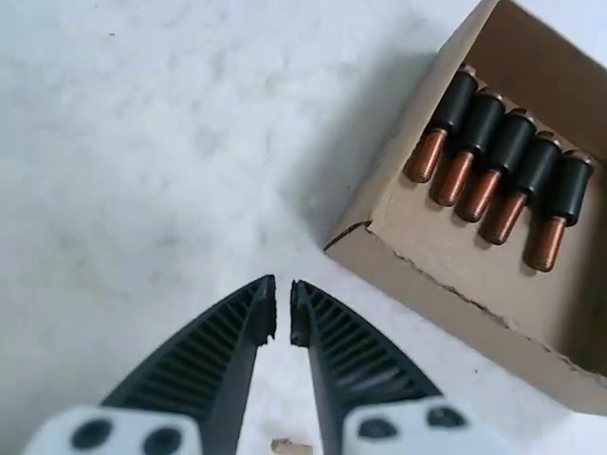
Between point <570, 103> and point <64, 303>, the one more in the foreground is point <64, 303>.
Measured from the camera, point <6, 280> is one hundred sixty-five millimetres away.
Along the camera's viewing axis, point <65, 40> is two hundred millimetres out.
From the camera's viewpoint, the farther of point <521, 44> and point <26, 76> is point <521, 44>.
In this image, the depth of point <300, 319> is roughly one hundred nineteen millimetres.
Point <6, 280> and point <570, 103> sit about two hundred eighty-six millimetres from each other.
